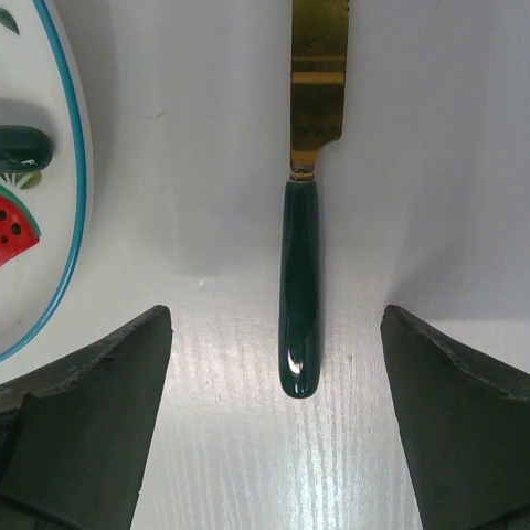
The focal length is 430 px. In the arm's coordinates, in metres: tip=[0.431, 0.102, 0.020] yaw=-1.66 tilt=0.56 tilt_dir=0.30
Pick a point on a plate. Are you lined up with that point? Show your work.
Plate: at (3, 234)
Where the gripper would land: (276, 310)
Gap right in the image ≈ -0.107 m
Gap up in the image ≈ 0.021 m
Image right, in the arm's axes = (cos(yaw), sin(yaw)) = (cos(-1.66), sin(-1.66)) = (-0.089, -0.996)
Image up, in the arm's axes = (-sin(yaw), cos(yaw)) = (0.996, -0.089)
Move = gap right × image right + gap up × image up = -0.107 × (-0.089, -0.996) + 0.021 × (0.996, -0.089) = (0.030, 0.105) m
Target = tip + move = (0.431, 0.102) + (0.030, 0.105) = (0.461, 0.207) m
Length of the move = √(0.030² + 0.105²) = 0.109 m
Lined up (within 0.02 m)? 0.109 ≥ 0.02, so no
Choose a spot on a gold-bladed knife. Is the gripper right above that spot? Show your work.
Gold-bladed knife: at (319, 21)
Where the gripper would land: (276, 310)
Gap right in the image ≈ 0.011 m
Gap up in the image ≈ 0.090 m
Image right, in the arm's axes = (cos(yaw), sin(yaw)) = (cos(-1.66), sin(-1.66)) = (-0.089, -0.996)
Image up, in the arm's axes = (-sin(yaw), cos(yaw)) = (0.996, -0.089)
Move = gap right × image right + gap up × image up = 0.011 × (-0.089, -0.996) + 0.090 × (0.996, -0.089) = (0.089, -0.019) m
Target = tip + move = (0.431, 0.102) + (0.089, -0.019) = (0.520, 0.083) m
Length of the move = √(0.089² + (-0.019)²) = 0.091 m
Lined up (within 0.02 m)? 0.091 ≥ 0.02, so no
